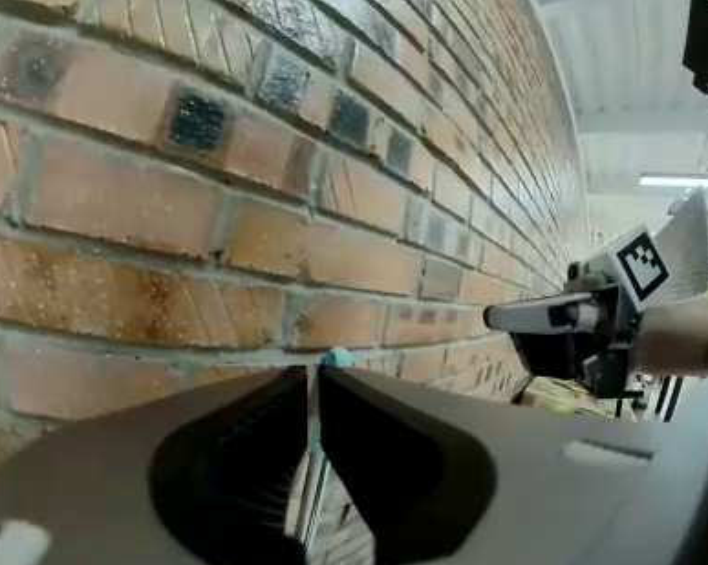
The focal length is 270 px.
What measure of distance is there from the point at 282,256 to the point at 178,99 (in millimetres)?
132

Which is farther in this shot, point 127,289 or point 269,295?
point 269,295

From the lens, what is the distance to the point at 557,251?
1175 mm

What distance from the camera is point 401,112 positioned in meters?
0.264

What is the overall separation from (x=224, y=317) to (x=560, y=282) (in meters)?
1.803

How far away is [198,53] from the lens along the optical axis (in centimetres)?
12.1

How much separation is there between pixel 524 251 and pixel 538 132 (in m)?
0.419

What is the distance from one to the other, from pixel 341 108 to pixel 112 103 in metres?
0.178

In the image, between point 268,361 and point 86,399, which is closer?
point 86,399

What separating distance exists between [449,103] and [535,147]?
571 mm

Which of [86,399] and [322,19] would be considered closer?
[86,399]

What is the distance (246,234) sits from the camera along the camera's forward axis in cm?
17.8

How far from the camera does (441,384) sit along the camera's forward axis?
45.9 cm

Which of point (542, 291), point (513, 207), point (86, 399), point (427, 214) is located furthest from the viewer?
point (542, 291)

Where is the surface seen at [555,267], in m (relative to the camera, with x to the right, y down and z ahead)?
(0.957, -0.037, 1.201)

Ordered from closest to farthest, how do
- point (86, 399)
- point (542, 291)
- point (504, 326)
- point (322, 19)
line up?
point (86, 399)
point (322, 19)
point (504, 326)
point (542, 291)

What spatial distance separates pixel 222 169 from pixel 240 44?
0.095 m

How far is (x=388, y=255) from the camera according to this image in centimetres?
28.9

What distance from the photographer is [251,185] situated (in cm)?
17.2

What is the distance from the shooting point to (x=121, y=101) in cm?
10.1

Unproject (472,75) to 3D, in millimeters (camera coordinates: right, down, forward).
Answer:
(217, -339, 378)

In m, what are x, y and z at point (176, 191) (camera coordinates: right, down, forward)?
(-0.107, -0.053, 0.139)

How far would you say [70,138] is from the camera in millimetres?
88
